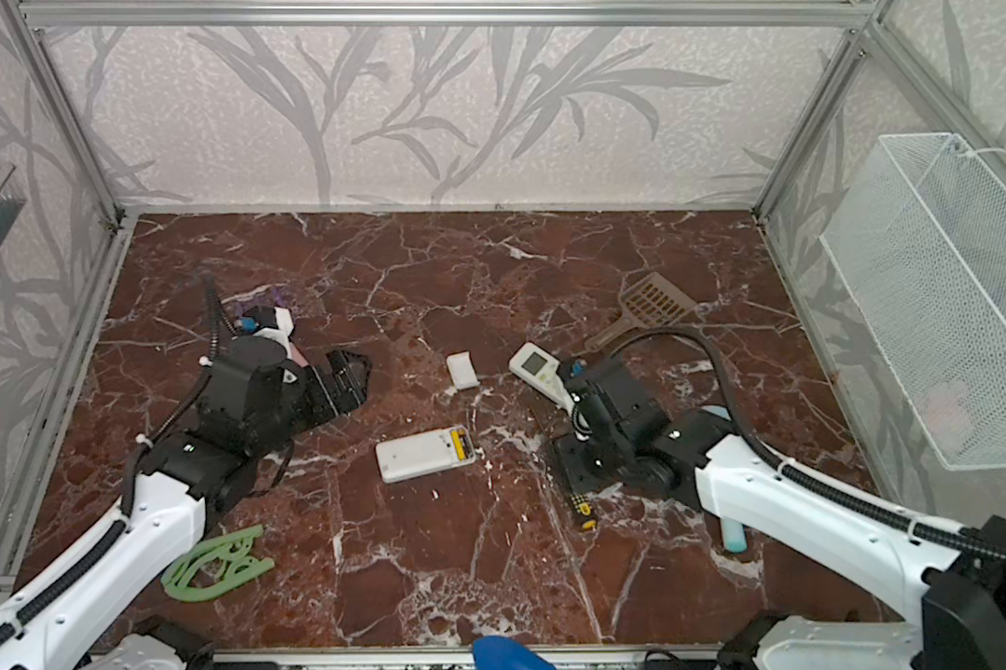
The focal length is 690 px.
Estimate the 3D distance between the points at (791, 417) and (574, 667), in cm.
47.9
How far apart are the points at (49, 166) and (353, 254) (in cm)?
50.7
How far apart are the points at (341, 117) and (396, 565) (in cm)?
69.5
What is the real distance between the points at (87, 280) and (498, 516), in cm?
81.4
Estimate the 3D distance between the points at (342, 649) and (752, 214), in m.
1.018
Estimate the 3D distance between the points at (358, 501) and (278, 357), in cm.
34.4
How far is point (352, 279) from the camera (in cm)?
115.2
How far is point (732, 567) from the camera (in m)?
0.855
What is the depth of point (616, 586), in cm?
83.7
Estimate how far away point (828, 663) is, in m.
0.571
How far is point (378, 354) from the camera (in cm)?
105.3
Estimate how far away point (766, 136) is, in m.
1.180
